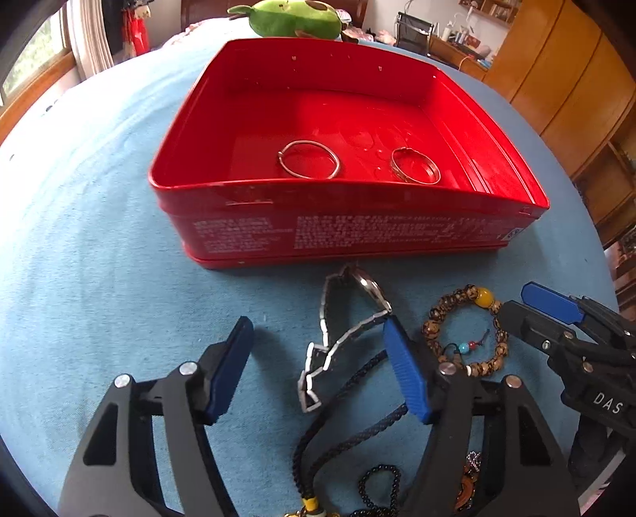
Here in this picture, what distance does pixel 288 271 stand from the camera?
0.135 m

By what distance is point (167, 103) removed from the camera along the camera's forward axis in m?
0.193

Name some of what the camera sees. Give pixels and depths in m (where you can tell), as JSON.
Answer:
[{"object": "green plush toy", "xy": [294, 17]}, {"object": "red tin box", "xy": [357, 235], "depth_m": 0.114}, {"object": "metal-band watch", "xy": [350, 313]}, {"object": "yellow bead", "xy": [485, 298], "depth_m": 0.138}, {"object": "dark braided cord", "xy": [327, 411]}, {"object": "black bead string", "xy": [381, 489]}]

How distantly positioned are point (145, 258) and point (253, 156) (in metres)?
0.105

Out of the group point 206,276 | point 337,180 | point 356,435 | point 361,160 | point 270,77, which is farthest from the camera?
point 270,77

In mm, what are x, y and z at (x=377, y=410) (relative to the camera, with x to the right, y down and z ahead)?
(30, 79, 110)

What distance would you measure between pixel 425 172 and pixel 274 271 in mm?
157

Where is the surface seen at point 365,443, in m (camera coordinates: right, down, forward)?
(0.024, 0.095, 0.101)

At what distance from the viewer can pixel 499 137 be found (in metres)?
0.154

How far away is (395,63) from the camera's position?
7.93 inches

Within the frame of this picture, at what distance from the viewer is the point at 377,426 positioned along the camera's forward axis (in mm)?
104

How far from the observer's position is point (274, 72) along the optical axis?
201 mm

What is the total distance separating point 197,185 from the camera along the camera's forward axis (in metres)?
0.072

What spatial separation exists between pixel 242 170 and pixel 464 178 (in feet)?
0.671

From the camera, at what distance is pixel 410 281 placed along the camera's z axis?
0.145 metres

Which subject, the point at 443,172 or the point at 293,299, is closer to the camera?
the point at 293,299

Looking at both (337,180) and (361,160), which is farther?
(361,160)

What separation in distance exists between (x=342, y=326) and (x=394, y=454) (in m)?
0.082
